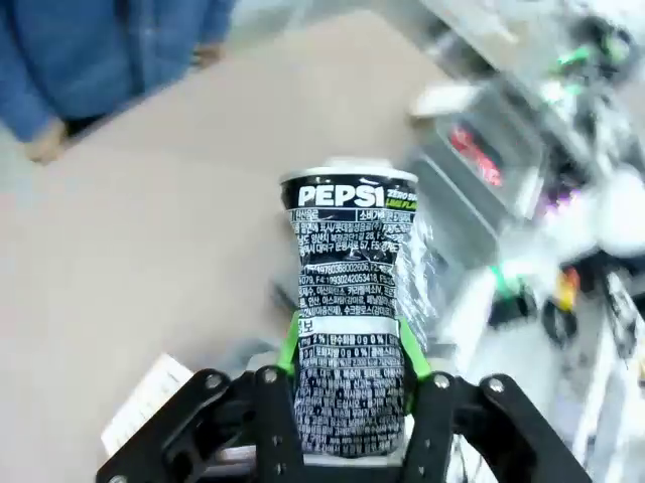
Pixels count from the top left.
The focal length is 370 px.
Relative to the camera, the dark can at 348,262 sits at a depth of 131 mm.
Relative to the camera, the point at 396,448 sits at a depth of 110 mm.
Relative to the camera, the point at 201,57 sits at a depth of 645 mm.
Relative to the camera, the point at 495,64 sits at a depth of 1392 mm.
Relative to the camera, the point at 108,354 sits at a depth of 353 mm.
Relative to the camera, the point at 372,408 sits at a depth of 115 mm.
